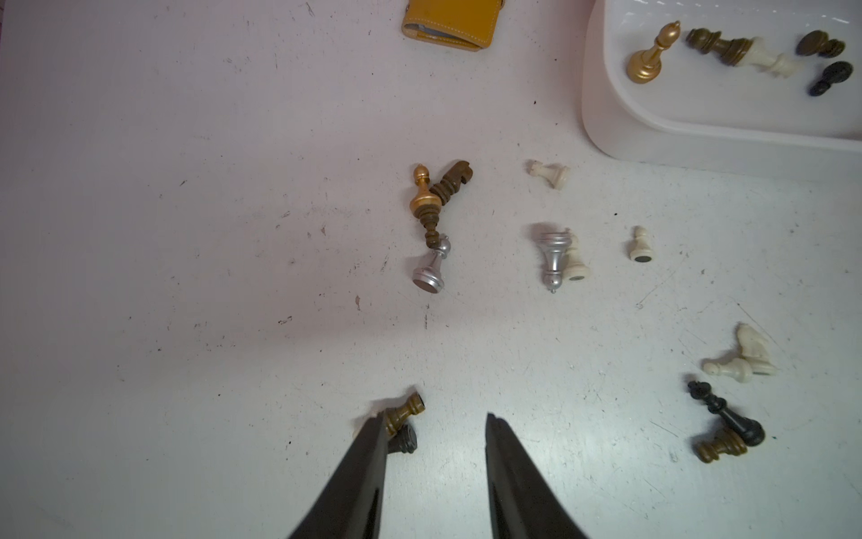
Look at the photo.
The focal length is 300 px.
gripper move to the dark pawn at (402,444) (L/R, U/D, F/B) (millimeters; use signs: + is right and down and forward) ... -21, 110, 71
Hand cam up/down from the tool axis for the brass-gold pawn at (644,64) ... up
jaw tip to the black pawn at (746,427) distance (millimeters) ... 244
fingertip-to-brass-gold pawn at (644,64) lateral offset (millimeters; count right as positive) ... 171
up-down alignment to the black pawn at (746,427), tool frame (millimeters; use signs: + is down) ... 95
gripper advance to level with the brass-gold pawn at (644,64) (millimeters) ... 221
